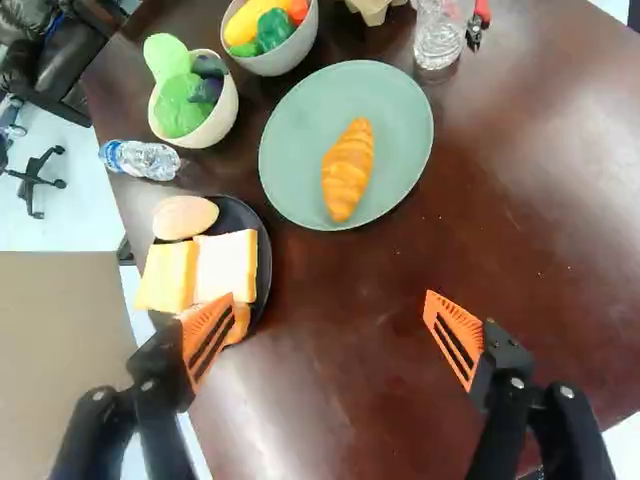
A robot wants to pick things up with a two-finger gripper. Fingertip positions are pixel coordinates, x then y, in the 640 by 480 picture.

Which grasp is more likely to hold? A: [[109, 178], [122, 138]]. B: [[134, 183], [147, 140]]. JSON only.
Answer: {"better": "B", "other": "off_balance"}

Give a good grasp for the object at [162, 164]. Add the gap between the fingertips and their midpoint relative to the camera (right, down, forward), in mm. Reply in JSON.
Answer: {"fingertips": [[133, 181], [147, 142]], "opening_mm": 80, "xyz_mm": [-360, -166, 453]}

